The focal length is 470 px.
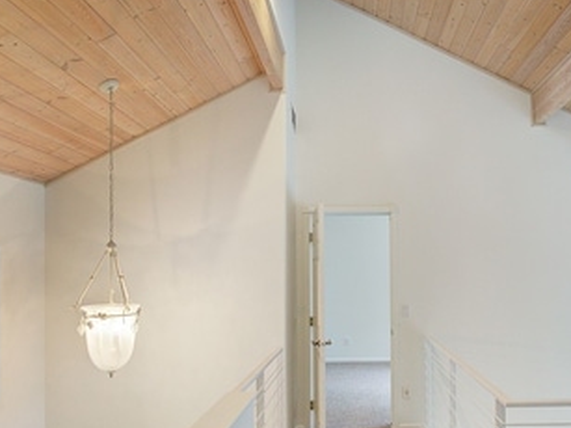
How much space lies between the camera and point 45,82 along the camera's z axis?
307cm

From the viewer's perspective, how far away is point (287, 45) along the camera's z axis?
168 inches

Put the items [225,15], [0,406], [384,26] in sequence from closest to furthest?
[225,15], [0,406], [384,26]

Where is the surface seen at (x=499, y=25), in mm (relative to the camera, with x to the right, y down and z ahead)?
(1724, -1483, 3741)

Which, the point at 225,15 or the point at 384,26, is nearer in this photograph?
the point at 225,15

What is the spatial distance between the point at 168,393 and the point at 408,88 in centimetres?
348

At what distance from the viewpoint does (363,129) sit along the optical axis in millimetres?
4587

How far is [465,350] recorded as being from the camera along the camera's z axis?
4.12 metres

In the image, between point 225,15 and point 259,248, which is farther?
point 259,248

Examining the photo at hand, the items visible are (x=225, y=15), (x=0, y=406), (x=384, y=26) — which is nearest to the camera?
(x=225, y=15)

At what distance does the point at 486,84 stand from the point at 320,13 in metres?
1.72

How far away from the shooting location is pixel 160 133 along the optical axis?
420 cm

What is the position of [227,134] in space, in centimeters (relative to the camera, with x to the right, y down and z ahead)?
(-43, -62, 410)

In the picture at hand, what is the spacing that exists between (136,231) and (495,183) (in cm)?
323

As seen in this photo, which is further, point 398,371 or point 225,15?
point 398,371

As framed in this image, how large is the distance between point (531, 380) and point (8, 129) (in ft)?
14.9

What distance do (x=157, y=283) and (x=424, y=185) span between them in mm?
2545

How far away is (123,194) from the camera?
13.8 ft

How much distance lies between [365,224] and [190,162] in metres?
4.09

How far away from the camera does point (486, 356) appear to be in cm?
407

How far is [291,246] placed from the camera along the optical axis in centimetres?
427

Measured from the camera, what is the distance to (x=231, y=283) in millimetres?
3946

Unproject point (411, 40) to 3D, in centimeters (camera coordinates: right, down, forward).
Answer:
(125, -163, 461)
